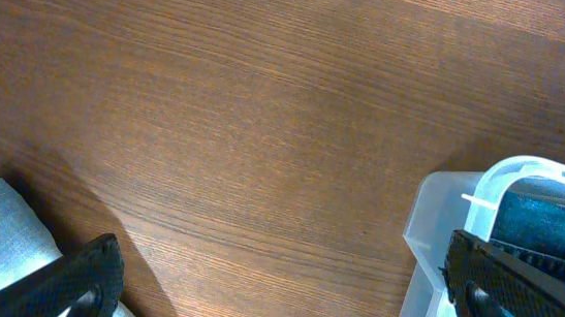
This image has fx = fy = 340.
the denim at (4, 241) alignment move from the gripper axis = left by 233 millimetres; down by 130 millimetres
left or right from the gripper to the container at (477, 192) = right
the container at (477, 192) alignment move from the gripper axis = right by 108 millimetres; down by 41 millimetres
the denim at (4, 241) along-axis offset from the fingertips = 135 millimetres
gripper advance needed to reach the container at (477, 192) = 83 millimetres
